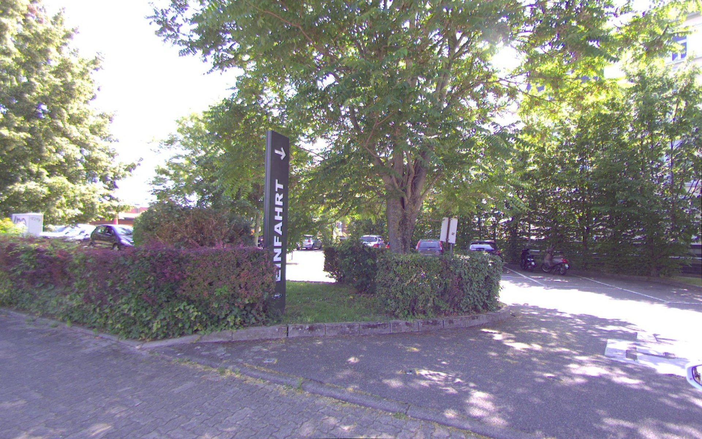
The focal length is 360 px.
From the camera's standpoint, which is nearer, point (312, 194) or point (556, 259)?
point (312, 194)

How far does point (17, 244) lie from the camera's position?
5.53 metres

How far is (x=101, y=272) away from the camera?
4.54m

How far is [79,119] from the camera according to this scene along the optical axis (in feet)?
41.5

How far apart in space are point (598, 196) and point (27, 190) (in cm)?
2097

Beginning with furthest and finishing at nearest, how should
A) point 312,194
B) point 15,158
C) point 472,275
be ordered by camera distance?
1. point 15,158
2. point 312,194
3. point 472,275

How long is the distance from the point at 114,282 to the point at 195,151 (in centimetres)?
2111

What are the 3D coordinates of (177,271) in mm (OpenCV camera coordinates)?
(-2144, 574, 4382)

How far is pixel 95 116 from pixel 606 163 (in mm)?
21173

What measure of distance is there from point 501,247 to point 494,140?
671 inches

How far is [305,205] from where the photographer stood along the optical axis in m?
10.4

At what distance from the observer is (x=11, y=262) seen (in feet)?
18.2

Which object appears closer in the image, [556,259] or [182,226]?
[182,226]

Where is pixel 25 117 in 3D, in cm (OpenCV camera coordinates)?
(-1161, -356, 1271)

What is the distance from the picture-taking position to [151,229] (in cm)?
531

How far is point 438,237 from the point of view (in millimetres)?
9150

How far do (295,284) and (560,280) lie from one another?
1029 cm

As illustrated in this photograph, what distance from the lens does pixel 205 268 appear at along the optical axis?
4.45 m

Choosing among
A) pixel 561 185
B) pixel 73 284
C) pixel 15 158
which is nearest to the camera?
pixel 73 284

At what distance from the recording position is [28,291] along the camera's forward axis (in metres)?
5.40

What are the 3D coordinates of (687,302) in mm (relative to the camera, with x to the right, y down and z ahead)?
(8914, 2052, 9615)

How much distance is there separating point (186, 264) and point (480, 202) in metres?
6.80

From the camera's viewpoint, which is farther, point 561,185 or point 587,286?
point 561,185
